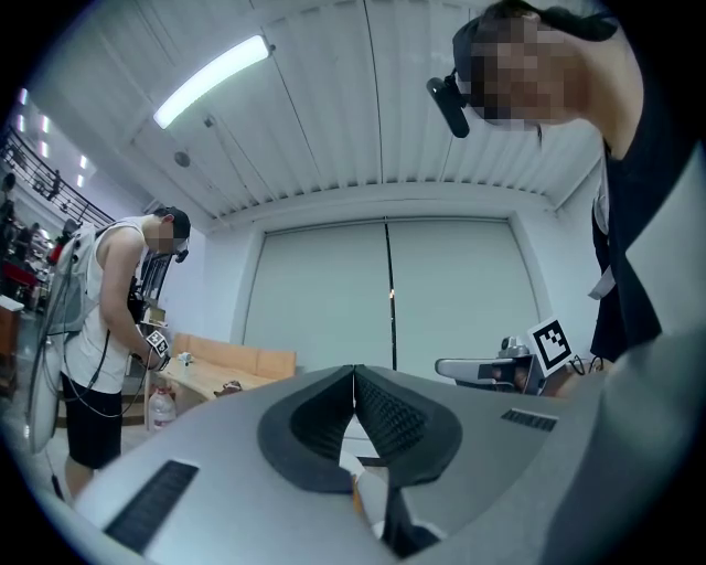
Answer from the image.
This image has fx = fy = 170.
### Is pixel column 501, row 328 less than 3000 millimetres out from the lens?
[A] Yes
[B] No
A

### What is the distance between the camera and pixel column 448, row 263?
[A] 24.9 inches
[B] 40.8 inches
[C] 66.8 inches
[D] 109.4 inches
C

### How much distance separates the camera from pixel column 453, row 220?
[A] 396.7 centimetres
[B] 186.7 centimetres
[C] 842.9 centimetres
B

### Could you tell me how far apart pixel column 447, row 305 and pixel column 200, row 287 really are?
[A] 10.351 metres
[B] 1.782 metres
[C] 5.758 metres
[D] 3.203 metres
D

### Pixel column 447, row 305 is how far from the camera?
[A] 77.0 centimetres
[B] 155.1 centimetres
B

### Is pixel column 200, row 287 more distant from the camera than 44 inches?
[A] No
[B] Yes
B

